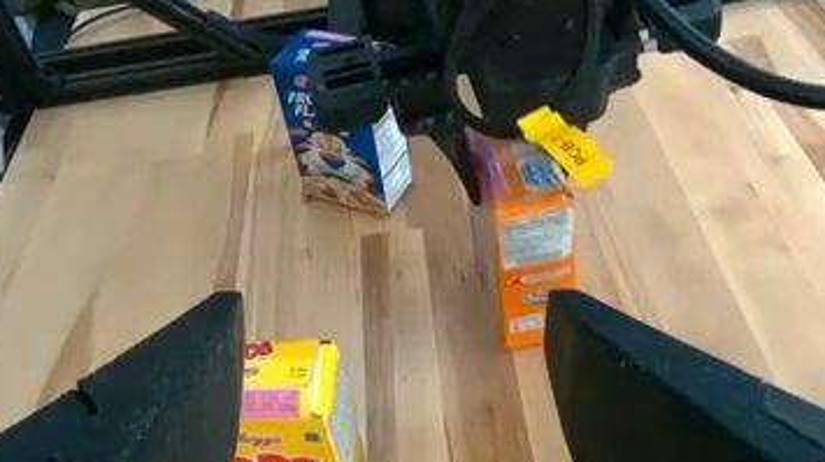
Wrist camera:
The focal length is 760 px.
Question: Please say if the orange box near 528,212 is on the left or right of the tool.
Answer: Right, no doubt.

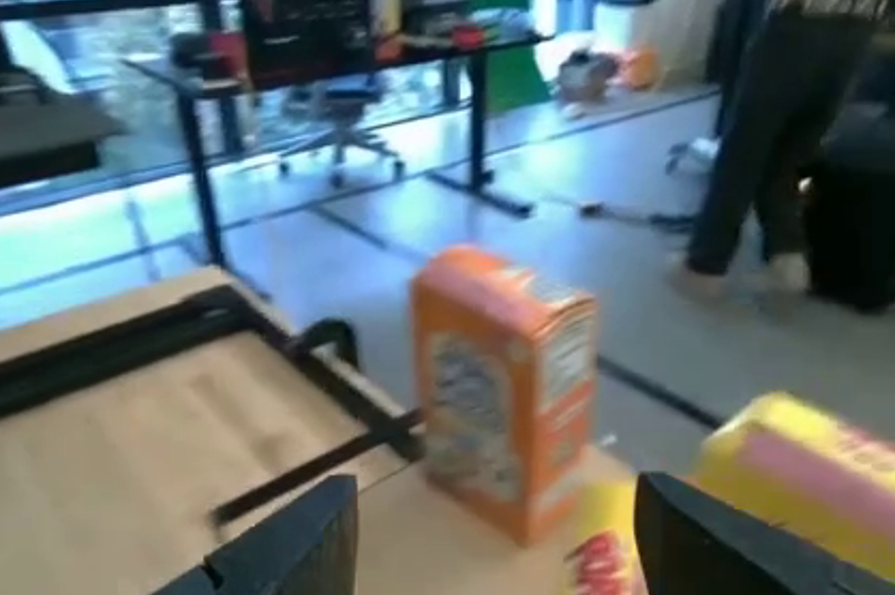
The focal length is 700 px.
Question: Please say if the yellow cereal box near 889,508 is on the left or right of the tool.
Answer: Right, no doubt.

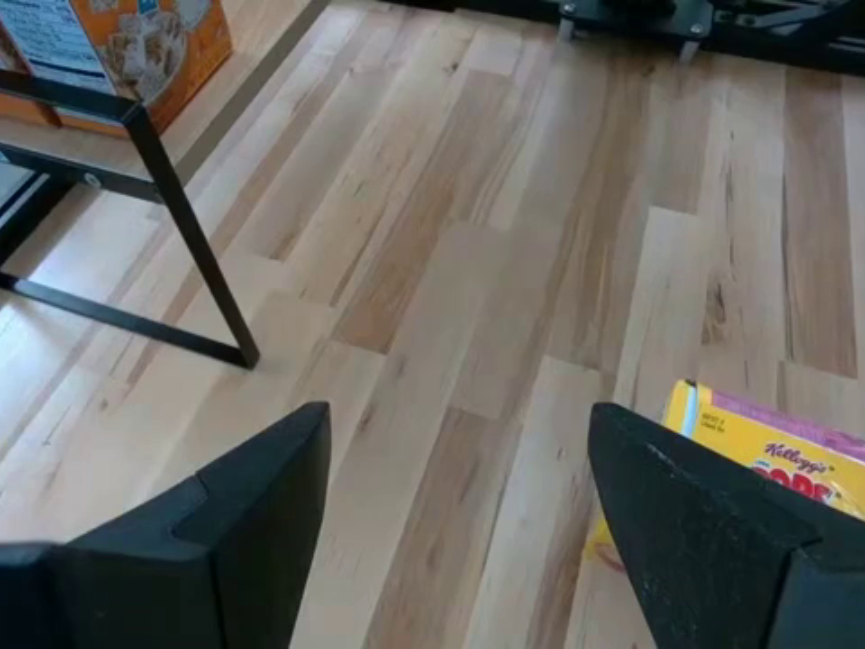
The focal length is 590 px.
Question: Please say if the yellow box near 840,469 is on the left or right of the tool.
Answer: Right, no doubt.

